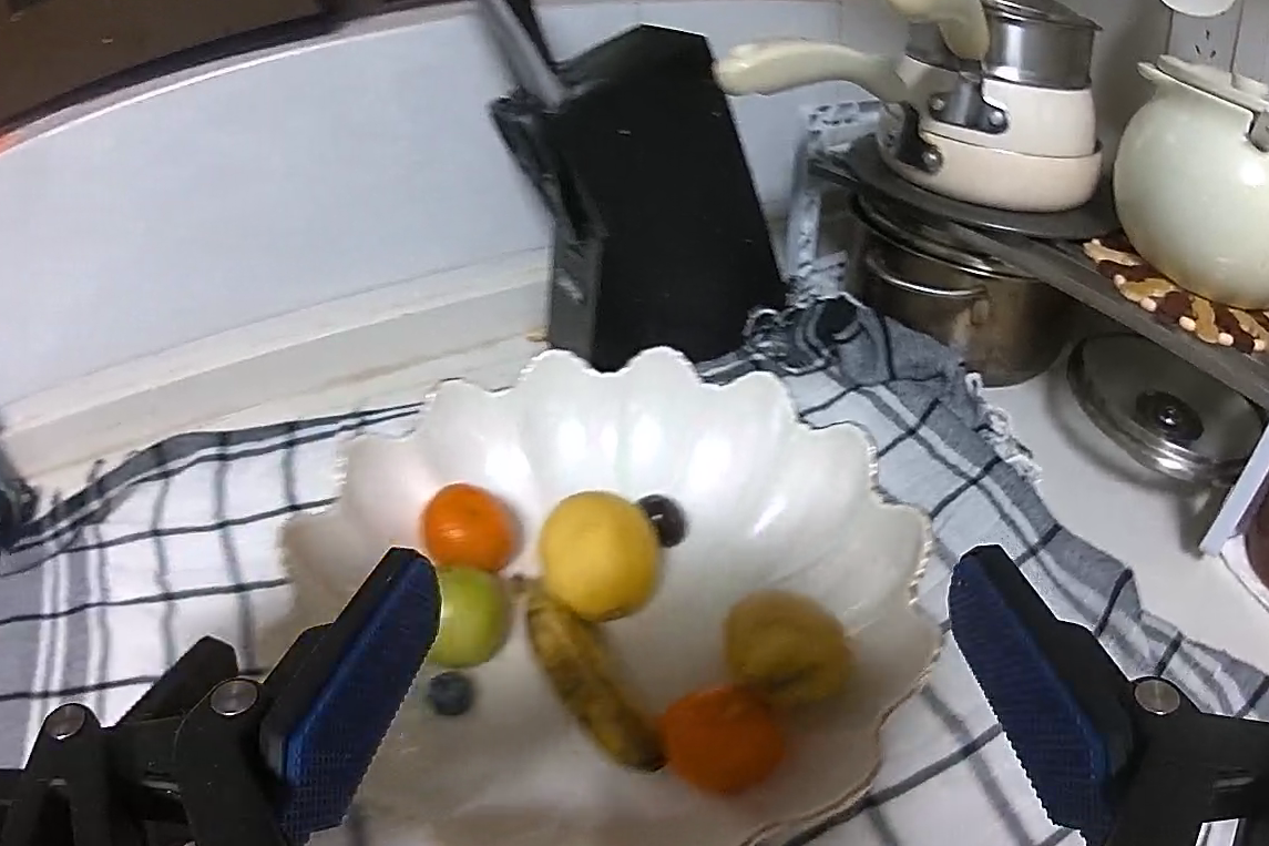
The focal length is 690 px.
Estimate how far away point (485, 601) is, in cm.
27.4
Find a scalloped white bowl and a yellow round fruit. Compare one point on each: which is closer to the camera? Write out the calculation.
Scalloped white bowl: at (508, 786), depth: about 23.3 cm
Yellow round fruit: at (594, 546), depth: about 28.9 cm
Depths: 23.3 < 28.9
Closer: scalloped white bowl
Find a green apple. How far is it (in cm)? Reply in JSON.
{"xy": [471, 595], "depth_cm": 27.2}
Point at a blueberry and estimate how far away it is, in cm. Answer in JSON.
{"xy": [447, 691], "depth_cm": 25.9}
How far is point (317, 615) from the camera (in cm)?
25.2
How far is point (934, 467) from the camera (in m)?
0.402
